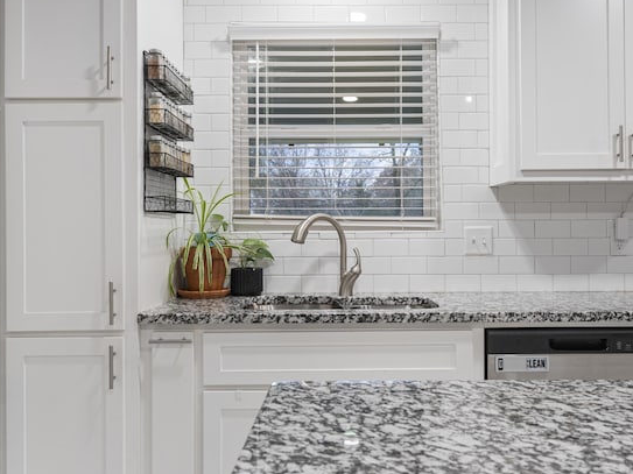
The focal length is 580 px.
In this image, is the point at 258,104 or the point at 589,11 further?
the point at 258,104

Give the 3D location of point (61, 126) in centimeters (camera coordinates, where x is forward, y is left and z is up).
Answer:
(202, 88, 38)

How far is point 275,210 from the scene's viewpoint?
2719mm

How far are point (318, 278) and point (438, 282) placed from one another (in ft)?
1.83

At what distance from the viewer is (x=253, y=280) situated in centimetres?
253

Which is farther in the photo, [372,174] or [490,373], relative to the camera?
[372,174]

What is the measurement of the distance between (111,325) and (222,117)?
44.6 inches

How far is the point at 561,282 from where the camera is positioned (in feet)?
8.64

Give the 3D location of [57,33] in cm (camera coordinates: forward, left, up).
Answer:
(202, 89, 70)

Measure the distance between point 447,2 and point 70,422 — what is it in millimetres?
2345

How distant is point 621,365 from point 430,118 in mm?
1345

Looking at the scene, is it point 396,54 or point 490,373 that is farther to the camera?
point 396,54

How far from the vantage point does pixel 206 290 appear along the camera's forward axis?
245 centimetres

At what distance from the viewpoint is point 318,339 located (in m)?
2.05

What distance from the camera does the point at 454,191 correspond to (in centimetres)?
267

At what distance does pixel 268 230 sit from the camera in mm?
2705

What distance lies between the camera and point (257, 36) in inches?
106

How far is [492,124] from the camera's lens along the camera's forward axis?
2588 millimetres

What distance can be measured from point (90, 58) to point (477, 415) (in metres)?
1.81

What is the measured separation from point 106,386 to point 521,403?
5.16 feet

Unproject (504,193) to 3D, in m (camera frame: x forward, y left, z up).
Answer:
(2.65, -0.87, 0.20)
